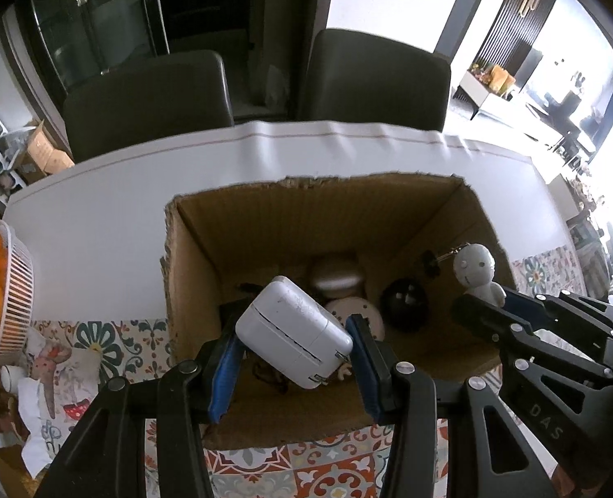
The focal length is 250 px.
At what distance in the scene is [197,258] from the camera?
0.608 feet

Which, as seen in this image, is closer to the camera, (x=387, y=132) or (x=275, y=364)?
(x=275, y=364)

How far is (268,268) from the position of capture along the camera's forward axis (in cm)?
27.6

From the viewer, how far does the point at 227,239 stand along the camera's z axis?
0.654 feet

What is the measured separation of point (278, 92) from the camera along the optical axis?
130.0cm

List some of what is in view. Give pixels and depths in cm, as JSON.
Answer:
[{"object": "open cardboard box", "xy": [319, 207], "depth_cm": 18.5}, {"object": "white cloth", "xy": [216, 162], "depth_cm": 34.6}, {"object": "figurine", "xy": [477, 272], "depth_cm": 12.1}, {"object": "white power adapter", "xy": [292, 336], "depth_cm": 9.1}]

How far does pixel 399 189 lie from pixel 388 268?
0.138m

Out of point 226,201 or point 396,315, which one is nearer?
point 226,201

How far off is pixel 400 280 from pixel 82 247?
0.439 metres

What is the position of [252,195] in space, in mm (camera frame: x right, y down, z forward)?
(-33, -34, 154)

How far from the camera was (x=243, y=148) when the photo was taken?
0.360 meters

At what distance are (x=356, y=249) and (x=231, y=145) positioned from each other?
0.250 metres

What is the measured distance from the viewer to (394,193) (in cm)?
18.5

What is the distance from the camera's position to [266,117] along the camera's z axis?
1.378 metres

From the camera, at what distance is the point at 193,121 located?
15.00 inches

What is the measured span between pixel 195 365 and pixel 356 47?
2.083 ft

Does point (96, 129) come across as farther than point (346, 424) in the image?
Yes

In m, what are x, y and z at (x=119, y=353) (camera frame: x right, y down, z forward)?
(-0.226, 0.126, 0.225)
